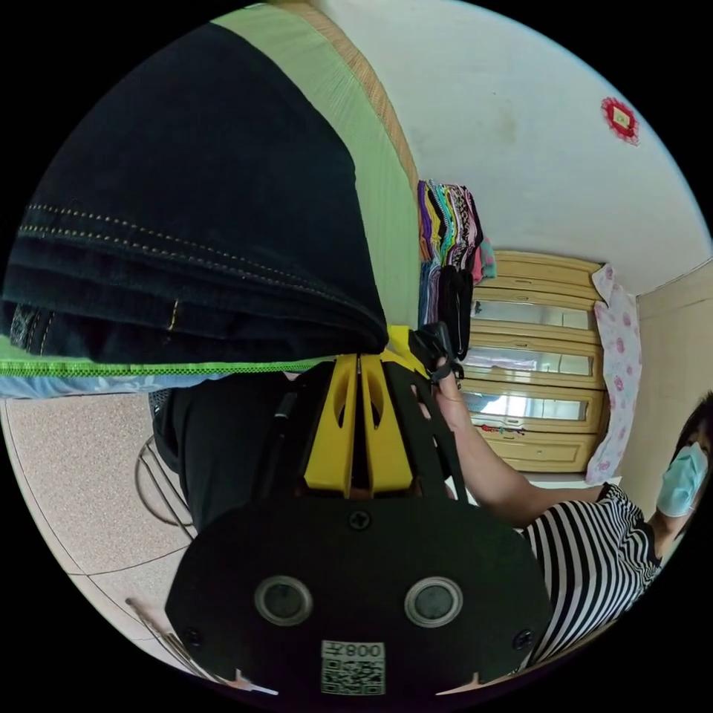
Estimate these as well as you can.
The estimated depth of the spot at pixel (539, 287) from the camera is 64in.
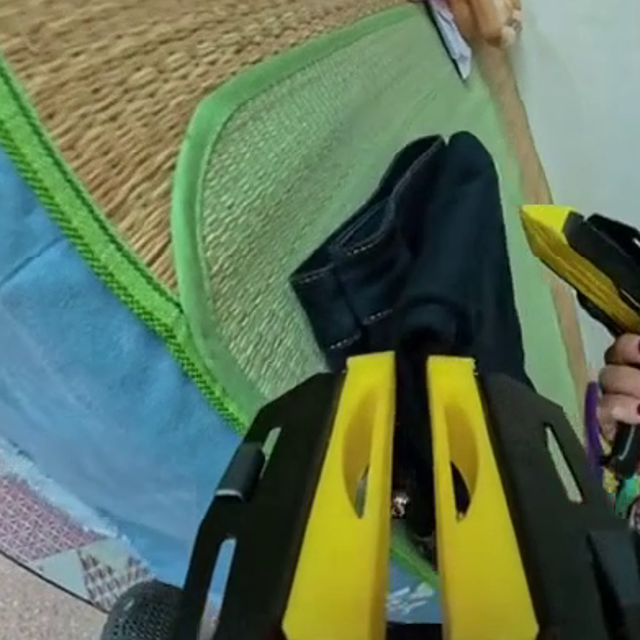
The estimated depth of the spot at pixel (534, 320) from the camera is 38in.
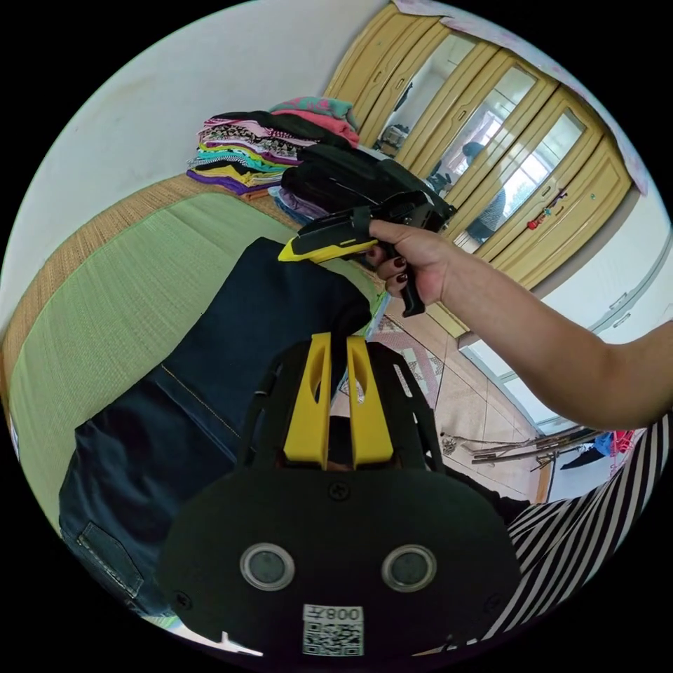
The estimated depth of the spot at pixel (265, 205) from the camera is 28in.
